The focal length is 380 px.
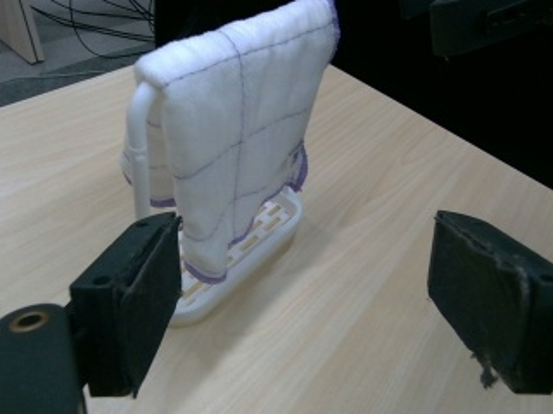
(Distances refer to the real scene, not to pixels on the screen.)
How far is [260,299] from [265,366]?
0.053 m

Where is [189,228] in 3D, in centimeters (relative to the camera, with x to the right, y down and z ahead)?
(-4.5, 1.1, 19.3)

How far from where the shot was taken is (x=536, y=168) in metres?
0.941

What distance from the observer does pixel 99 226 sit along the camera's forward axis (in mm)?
318

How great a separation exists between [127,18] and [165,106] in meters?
2.019

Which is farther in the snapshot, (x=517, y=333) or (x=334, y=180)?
(x=334, y=180)

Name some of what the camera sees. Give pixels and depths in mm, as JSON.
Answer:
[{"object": "white rack", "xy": [140, 130], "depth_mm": 149}]

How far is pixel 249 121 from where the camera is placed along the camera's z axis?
187mm

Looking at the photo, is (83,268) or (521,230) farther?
(521,230)

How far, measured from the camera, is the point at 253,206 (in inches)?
9.55

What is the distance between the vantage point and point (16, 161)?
1.134 ft

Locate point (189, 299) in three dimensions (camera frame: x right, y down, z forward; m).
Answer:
(-0.064, 0.067, 0.273)

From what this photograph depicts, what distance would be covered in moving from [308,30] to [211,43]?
67 millimetres

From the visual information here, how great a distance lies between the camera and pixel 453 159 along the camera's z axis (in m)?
0.489

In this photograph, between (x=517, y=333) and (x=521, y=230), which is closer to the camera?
(x=517, y=333)

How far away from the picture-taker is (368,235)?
37.3 cm

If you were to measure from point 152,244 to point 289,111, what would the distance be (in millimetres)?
151

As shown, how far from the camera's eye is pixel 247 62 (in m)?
0.167
